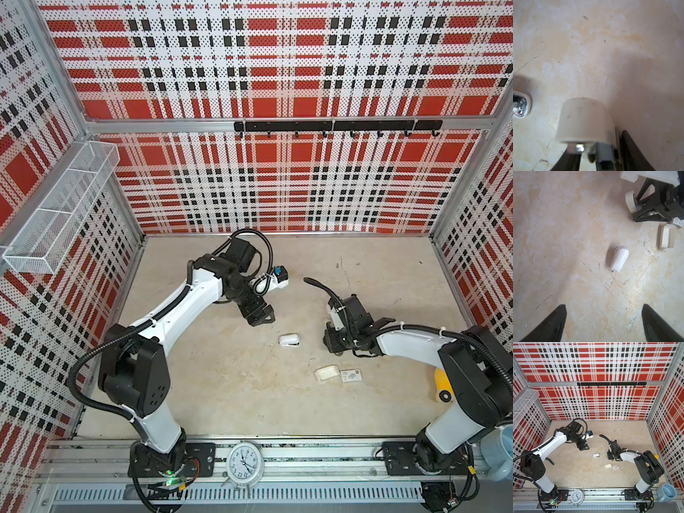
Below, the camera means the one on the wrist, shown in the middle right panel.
Query: Along the direction of approach, how far does the small white cardboard tray at pixel (666, 238) lie ahead of the tips in cm?
Result: 19.3 cm.
Query: Side offset from my fingertips to the small white cardboard tray at pixel (666, 238) in cm?
Result: Right: 17.7 cm.
